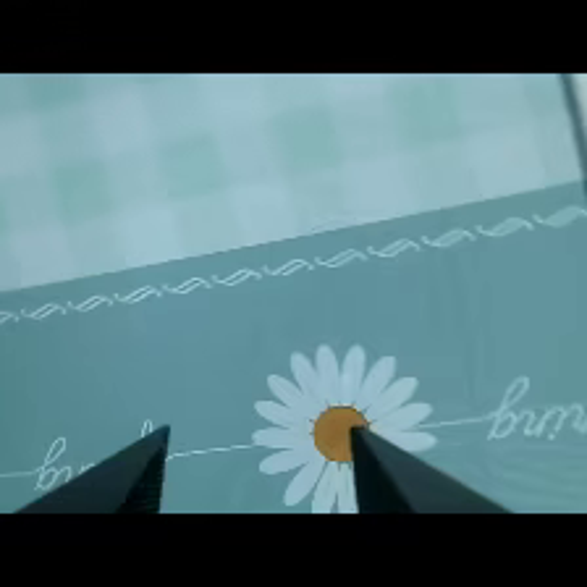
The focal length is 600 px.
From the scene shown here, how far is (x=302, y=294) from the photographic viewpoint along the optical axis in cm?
41.3

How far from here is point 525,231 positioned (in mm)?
391

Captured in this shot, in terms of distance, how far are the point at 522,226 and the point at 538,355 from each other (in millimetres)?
85

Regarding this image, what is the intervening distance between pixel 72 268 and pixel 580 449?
0.37m

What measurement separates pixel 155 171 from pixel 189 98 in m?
0.06

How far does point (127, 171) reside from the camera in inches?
16.61

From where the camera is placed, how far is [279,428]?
422 millimetres

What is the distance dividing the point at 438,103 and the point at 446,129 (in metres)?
0.02

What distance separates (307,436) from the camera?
41.9 cm

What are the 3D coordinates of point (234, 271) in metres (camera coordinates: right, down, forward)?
(-0.014, -0.038, 0.418)

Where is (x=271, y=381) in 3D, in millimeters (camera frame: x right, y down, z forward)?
(11, 39, 420)

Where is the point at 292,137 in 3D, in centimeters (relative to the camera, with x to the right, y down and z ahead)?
(2.5, -12.8, 40.7)

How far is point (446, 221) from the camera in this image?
397mm

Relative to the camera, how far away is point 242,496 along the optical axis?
16.87 inches

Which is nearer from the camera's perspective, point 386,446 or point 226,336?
point 386,446

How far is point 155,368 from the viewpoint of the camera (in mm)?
430

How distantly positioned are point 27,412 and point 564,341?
377mm

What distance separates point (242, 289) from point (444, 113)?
17.6cm

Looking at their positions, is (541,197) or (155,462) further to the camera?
(541,197)

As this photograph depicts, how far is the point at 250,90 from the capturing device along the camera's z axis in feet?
1.35

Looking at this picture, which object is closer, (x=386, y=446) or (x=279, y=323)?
(x=386, y=446)
